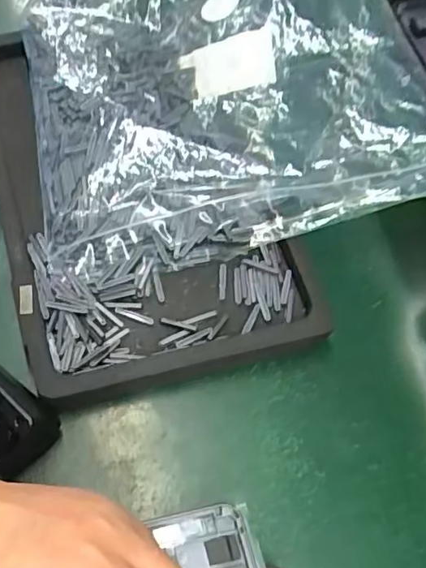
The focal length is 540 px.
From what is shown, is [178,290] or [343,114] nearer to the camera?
[178,290]

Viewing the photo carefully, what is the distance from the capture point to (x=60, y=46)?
34.0 cm

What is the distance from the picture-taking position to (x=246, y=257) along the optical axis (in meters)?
0.304

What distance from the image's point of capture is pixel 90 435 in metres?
0.260

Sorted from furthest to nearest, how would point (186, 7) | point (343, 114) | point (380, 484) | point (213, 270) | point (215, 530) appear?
point (186, 7), point (343, 114), point (213, 270), point (380, 484), point (215, 530)

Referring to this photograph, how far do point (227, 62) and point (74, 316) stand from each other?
190 mm

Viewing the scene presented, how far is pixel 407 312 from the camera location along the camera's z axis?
315 mm

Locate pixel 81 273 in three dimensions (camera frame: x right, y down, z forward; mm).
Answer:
(-71, -6, 287)

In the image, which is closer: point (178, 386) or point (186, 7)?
point (178, 386)

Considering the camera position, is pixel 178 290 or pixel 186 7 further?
pixel 186 7

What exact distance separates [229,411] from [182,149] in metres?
0.145

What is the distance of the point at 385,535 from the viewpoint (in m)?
0.258

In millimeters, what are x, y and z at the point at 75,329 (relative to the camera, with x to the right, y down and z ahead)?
(-71, 24, 271)

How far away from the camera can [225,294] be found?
29.3 cm

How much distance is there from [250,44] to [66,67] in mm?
114

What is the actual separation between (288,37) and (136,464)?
0.266 meters

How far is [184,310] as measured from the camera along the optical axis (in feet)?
0.938

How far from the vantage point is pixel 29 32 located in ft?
1.156

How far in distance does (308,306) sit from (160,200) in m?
0.096

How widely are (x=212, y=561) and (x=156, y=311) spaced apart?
0.414 feet

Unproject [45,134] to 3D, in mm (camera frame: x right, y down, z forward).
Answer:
(-99, -86, 320)

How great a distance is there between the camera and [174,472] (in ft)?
0.839

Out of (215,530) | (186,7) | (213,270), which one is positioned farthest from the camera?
(186,7)
